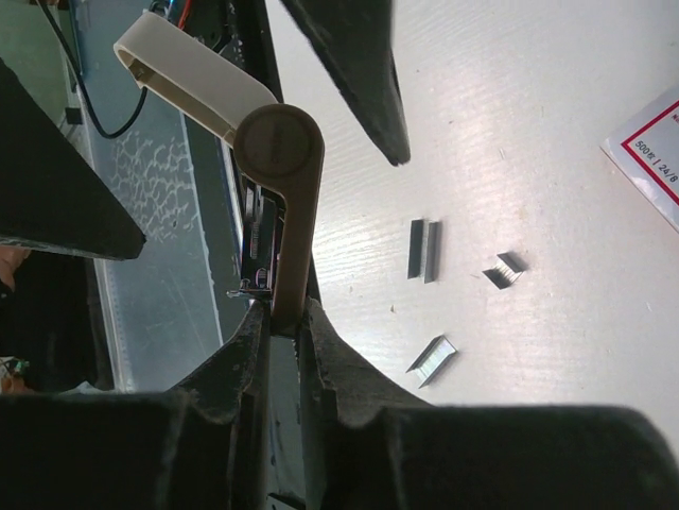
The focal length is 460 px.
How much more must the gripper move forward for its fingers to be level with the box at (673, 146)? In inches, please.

2.0 inches

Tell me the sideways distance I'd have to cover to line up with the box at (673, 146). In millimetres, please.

right 140 millimetres

